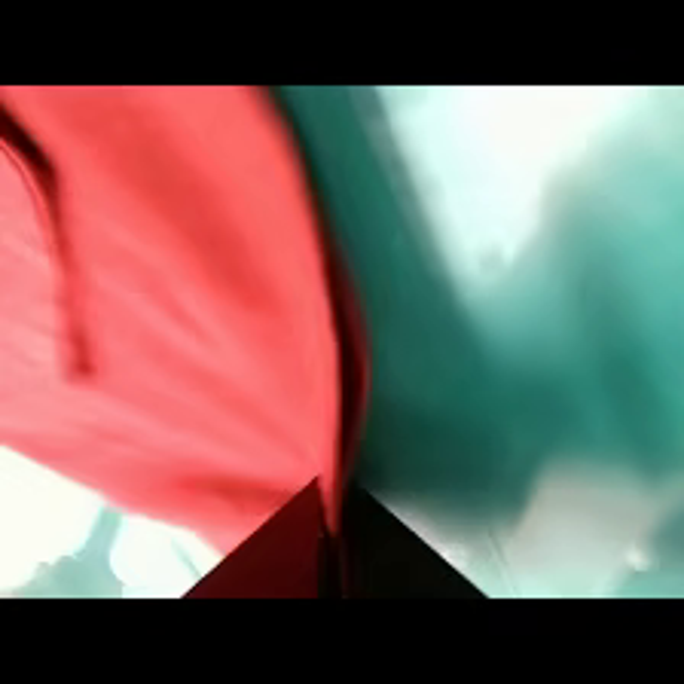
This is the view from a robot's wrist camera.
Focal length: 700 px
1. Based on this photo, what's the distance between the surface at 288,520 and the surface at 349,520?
Around 0.6 inches.
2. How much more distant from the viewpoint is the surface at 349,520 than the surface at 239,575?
Around 1.1 inches.
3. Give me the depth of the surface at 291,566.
Around 5.5 inches.
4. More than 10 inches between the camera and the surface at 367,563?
No.
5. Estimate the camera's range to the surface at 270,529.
Around 6.1 inches.
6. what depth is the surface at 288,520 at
Around 6.3 inches.
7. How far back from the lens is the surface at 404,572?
Around 5.3 inches.
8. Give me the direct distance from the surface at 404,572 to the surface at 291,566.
Around 0.9 inches.
